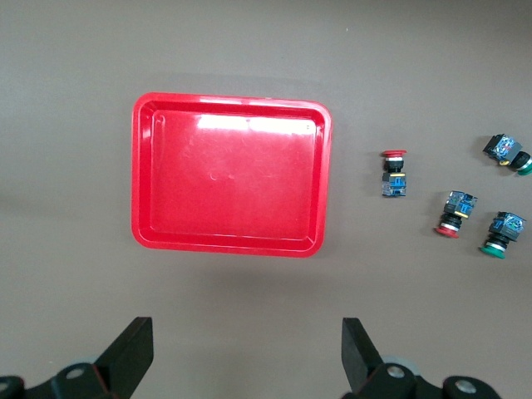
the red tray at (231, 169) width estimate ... 33 cm
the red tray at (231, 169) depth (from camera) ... 57 cm
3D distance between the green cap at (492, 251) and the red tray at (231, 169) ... 48 cm
